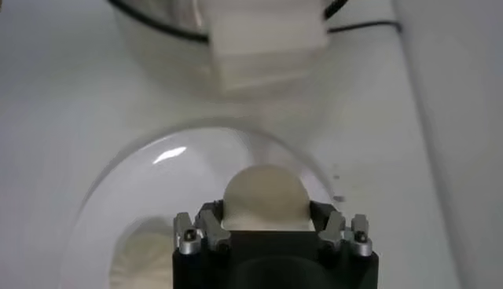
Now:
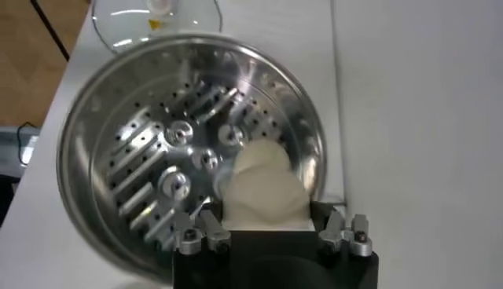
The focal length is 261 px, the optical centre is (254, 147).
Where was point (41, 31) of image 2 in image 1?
out of view
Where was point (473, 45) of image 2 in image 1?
out of view
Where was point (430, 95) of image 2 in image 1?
out of view
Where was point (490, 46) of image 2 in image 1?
out of view
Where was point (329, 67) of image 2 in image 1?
out of view
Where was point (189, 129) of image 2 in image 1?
out of view
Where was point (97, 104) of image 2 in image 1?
out of view
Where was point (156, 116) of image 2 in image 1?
out of view
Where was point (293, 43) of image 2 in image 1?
out of view
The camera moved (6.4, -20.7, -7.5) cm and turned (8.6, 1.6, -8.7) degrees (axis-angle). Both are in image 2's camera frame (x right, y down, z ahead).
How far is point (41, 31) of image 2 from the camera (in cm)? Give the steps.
Match in image 1: out of view, so can't triangulate
Estimated depth ≈ 134.5 cm
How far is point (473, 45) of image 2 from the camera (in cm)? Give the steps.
Match in image 1: out of view, so can't triangulate
Estimated depth ≈ 32.3 cm
